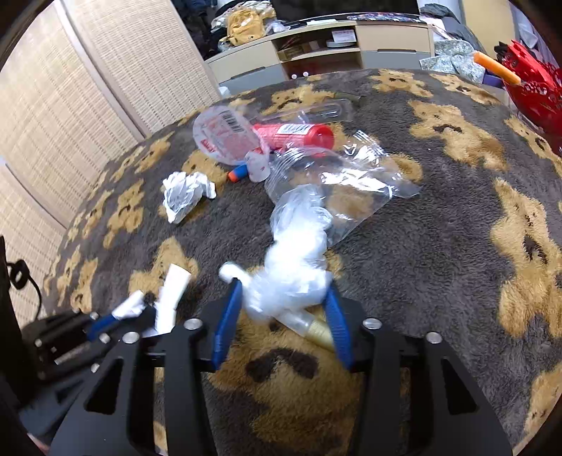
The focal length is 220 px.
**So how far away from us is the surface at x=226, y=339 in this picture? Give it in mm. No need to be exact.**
81 millimetres.

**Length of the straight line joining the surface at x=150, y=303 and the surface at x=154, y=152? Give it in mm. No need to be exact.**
332 millimetres.

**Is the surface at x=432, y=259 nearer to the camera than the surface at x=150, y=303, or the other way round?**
The surface at x=432, y=259.

